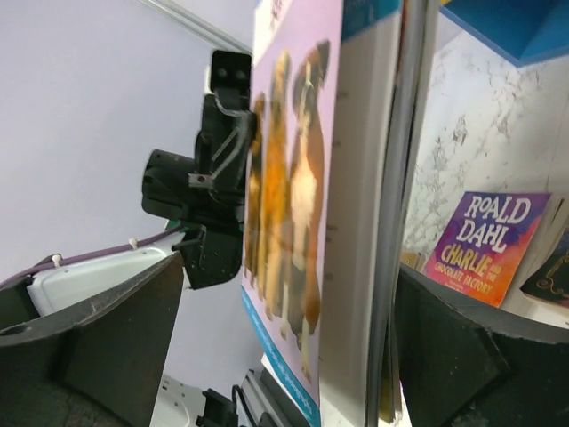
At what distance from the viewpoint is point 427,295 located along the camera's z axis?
0.098 m

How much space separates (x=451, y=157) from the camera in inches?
18.71

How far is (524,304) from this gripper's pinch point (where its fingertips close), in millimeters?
242

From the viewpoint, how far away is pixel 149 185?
0.364 m

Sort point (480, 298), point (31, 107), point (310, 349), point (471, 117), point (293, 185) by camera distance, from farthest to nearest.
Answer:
1. point (31, 107)
2. point (471, 117)
3. point (480, 298)
4. point (293, 185)
5. point (310, 349)

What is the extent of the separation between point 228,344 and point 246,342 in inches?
1.71

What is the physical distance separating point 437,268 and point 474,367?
13.06 inches

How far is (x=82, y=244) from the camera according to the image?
0.773 m

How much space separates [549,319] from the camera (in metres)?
0.261

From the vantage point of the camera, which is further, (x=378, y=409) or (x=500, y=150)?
(x=500, y=150)

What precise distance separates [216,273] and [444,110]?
43.4 cm

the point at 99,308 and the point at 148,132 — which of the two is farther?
the point at 148,132

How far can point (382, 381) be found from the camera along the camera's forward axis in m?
0.107

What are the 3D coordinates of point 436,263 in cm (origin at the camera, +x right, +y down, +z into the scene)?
(17.1, 5.5, 38.3)

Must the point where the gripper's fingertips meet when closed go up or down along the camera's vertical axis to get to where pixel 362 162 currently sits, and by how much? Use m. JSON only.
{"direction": "up", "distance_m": 0.035}

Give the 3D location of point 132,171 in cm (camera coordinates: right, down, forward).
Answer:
(-35.5, -10.2, 82.0)

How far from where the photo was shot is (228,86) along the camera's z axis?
0.347 meters

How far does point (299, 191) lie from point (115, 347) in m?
0.076

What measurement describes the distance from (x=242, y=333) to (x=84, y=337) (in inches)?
32.27

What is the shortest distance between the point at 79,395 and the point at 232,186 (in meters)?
0.217

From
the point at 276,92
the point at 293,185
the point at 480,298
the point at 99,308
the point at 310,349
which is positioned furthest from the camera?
the point at 480,298

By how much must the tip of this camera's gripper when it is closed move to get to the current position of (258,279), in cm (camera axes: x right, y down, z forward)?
(-1.2, 1.6, 4.8)

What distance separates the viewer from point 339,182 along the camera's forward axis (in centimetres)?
10.4

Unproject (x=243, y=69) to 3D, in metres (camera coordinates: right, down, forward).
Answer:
(-0.039, -0.143, 0.344)

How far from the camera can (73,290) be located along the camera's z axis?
386mm

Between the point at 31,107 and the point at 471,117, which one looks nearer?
the point at 471,117

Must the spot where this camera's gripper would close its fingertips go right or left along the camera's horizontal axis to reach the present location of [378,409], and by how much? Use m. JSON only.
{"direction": "right", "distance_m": 0.031}
